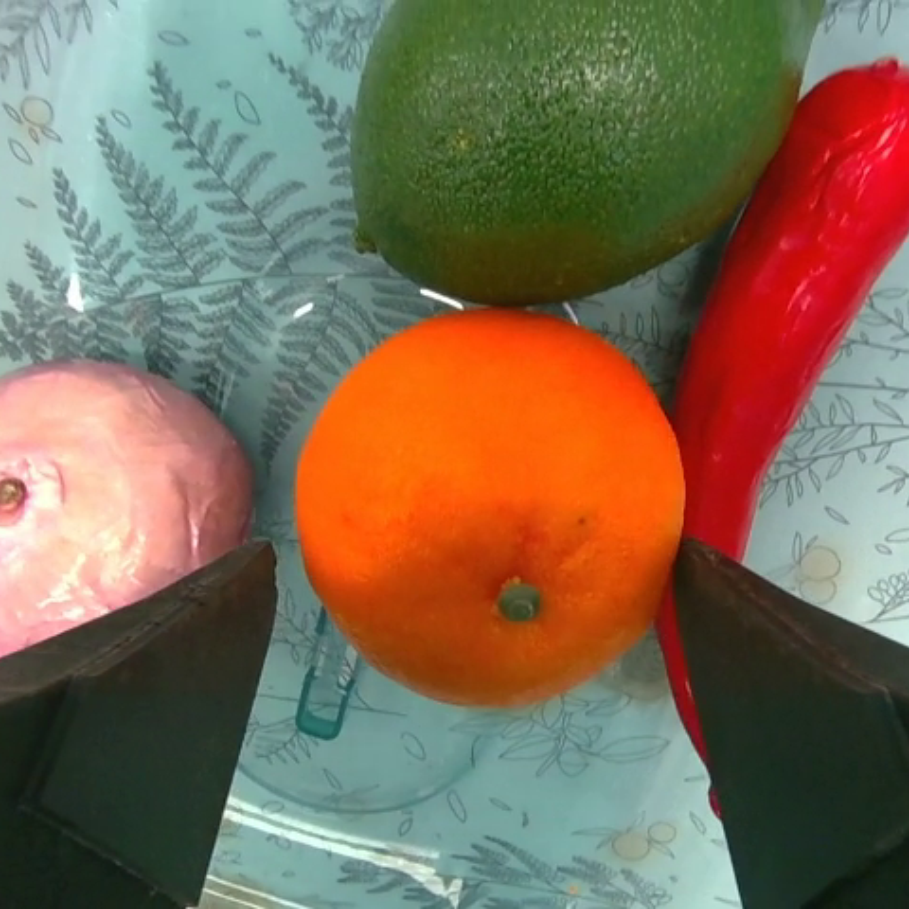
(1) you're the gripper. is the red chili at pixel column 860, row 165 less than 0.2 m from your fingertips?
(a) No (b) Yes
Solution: b
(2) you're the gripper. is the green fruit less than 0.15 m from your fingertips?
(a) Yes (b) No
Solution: a
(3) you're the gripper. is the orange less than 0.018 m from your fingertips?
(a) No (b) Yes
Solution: a
